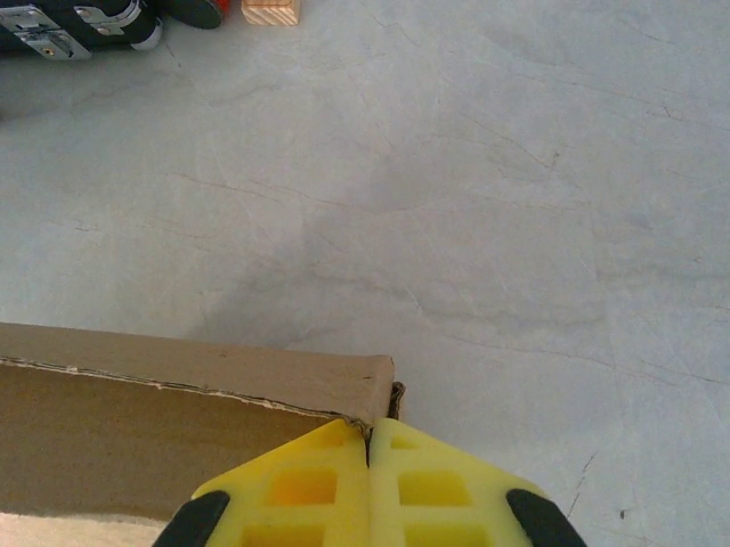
Operator: I'd like the distance from the camera to point [75, 327].
A) 111 millimetres
B) 166 millimetres
C) 250 millimetres
D) 376 millimetres
Robot: C
Operator: what is distance of point [524, 141] to the camera
A) 169 millimetres
B) 237 millimetres
Robot: B
Operator: Does the camera see point [399, 460] from a shorter distance than point [216, 81]?
A) Yes
B) No
Robot: A
Operator: Is the distance from the camera to point [495, 54] smaller than the distance from the camera to point [354, 462]?
A) No
B) Yes
Robot: A
Operator: What's the z-distance of point [309, 292] from the camera?
A) 516 millimetres
B) 1111 millimetres
C) 240 millimetres
Robot: C
